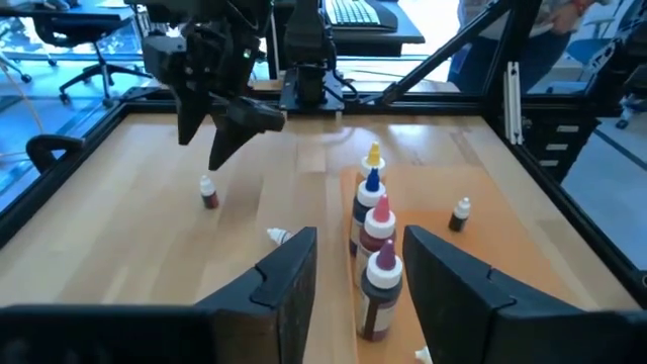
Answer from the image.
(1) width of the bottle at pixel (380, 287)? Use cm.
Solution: 3.2 cm or so.
